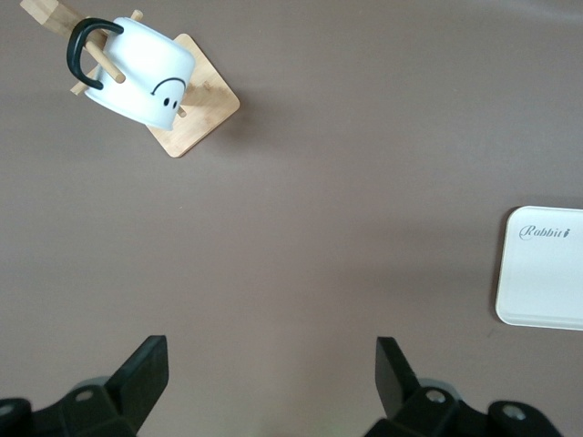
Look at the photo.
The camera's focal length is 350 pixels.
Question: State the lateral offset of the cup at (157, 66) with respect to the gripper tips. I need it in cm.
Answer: left by 12.6

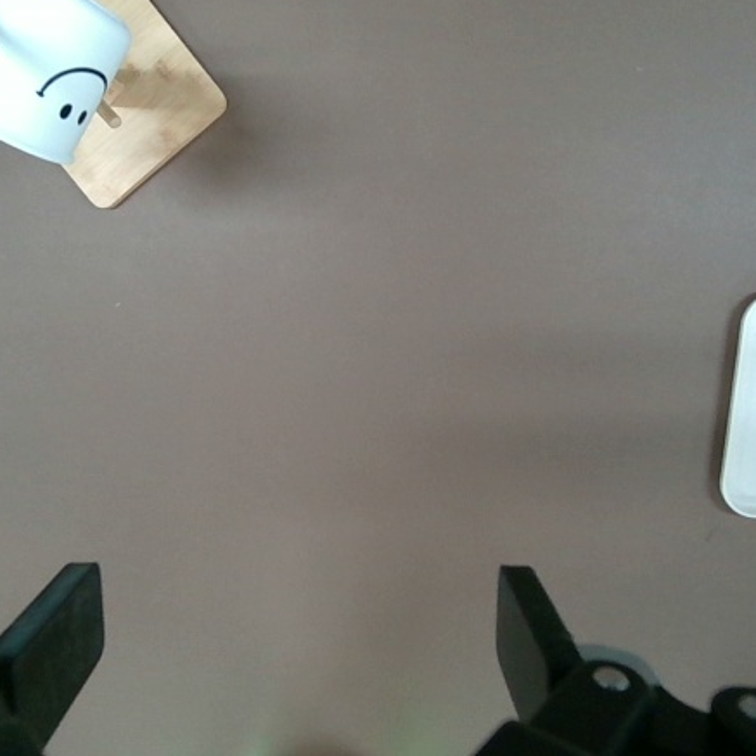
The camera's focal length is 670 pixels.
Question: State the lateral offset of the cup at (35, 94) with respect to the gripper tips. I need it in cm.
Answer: left by 15.2

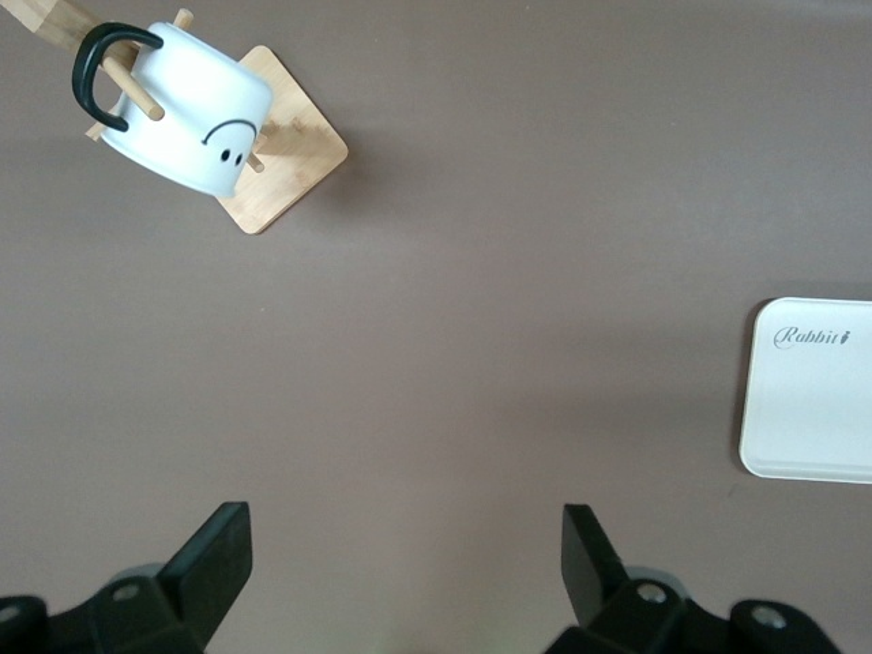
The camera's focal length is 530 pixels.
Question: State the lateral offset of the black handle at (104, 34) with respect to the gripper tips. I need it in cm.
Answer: left by 18.8

